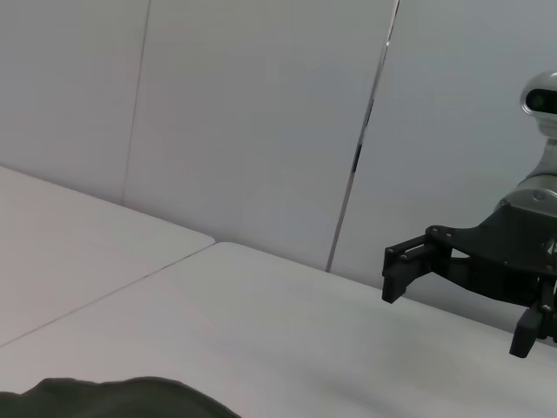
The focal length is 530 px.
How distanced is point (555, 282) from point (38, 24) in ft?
3.00

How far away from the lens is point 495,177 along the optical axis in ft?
2.42

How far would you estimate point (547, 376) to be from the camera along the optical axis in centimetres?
63.0

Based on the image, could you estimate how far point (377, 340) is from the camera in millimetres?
629

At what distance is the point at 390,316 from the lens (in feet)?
2.33

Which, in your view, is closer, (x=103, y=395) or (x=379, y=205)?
(x=103, y=395)

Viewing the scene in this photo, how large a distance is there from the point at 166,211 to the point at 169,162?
8.6cm

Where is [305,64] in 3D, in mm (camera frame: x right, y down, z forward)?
(50, -223, 799)

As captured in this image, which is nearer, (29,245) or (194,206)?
(29,245)

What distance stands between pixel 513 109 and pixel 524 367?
1.096ft

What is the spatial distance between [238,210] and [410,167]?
284mm

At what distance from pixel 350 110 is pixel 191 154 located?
27.5cm

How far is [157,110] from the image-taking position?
35.21 inches

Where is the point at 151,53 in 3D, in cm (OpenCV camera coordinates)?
(-19.9, -26.1, 87.7)

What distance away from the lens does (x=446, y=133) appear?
0.75 meters

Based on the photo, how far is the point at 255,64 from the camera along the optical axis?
0.82m

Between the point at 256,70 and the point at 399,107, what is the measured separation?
22.6 centimetres

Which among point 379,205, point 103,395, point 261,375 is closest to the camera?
point 103,395

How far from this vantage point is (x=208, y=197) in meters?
0.89

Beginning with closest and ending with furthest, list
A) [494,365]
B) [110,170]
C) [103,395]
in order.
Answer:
1. [103,395]
2. [494,365]
3. [110,170]

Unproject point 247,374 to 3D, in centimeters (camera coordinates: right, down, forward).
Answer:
(-2.4, 15.2, 50.0)

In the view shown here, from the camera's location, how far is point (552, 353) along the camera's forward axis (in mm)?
698

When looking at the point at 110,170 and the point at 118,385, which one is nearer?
the point at 118,385
